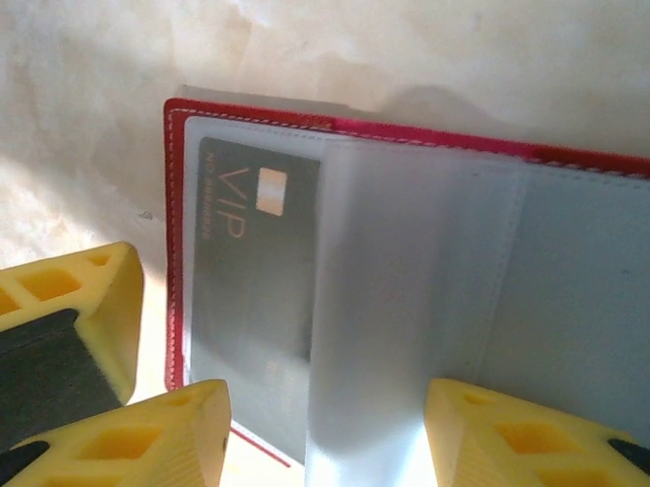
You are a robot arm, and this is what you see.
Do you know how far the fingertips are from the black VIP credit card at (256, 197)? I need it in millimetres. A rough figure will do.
55 millimetres.

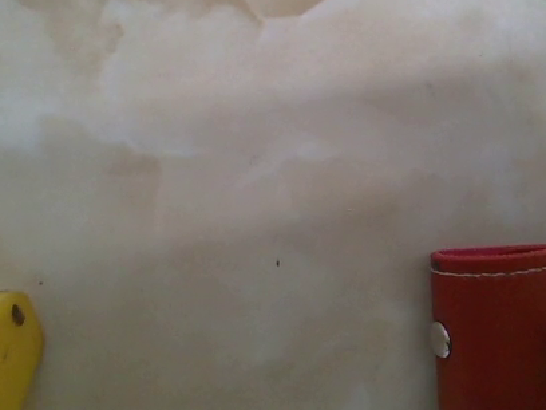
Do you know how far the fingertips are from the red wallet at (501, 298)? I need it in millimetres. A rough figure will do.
38 millimetres.

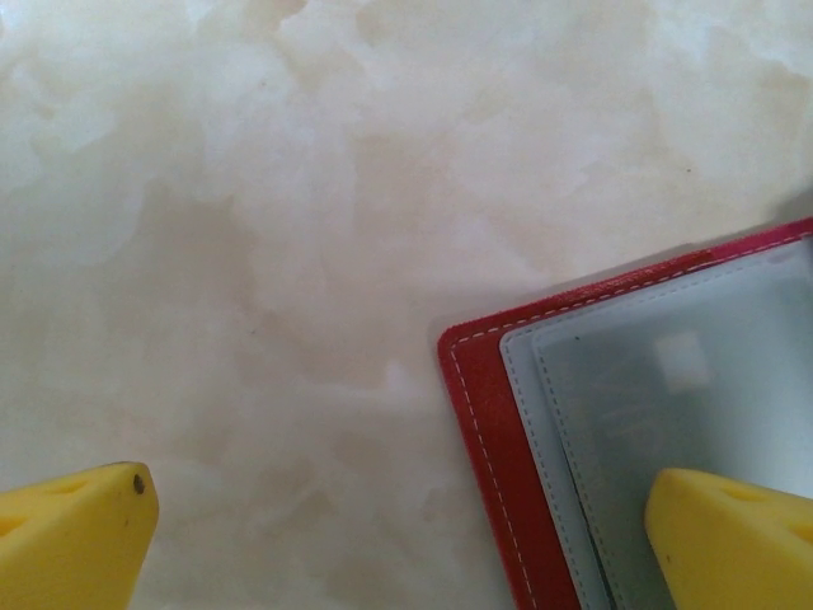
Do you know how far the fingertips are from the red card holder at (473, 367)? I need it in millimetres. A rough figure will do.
28 millimetres.

